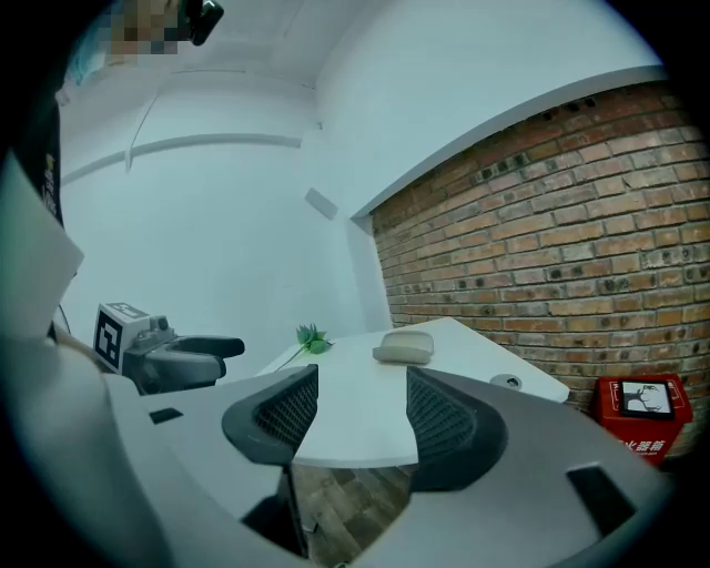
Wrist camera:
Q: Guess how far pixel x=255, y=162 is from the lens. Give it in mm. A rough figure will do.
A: 863 mm
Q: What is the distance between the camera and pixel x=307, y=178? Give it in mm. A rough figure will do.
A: 1026 mm
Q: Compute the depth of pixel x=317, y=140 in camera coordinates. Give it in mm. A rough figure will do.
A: 1032 mm
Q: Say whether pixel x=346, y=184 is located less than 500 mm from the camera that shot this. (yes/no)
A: No
